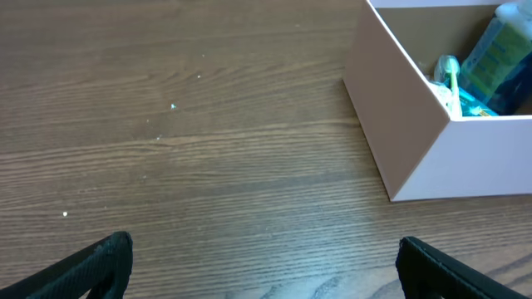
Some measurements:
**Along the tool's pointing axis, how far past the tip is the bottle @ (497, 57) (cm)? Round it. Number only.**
22

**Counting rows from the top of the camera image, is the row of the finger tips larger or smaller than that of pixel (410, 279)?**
smaller

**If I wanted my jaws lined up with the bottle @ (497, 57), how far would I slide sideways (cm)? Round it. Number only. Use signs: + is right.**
23

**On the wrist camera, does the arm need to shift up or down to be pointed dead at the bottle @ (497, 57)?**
up

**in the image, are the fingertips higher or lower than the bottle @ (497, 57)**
lower

